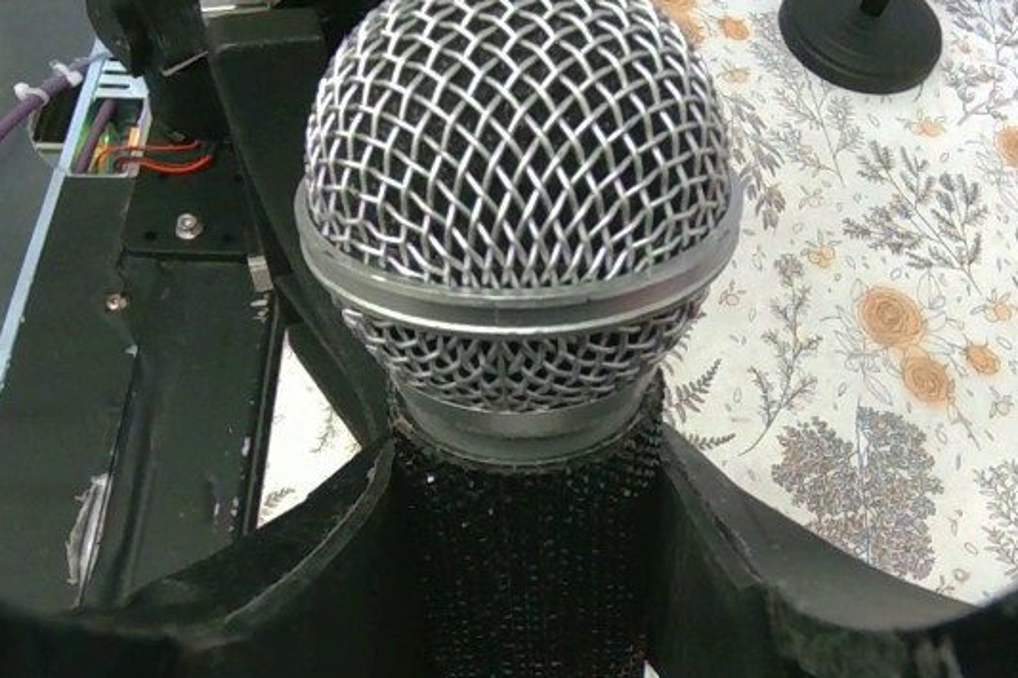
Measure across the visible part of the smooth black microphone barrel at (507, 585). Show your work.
Physical span ≈ 3.3 cm
Opposite edges: (424, 585), (648, 585)
Span in pixels = 648 − 424 = 224 px
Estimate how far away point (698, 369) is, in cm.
44.2
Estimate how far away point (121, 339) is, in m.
0.412
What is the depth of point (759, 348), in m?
0.452
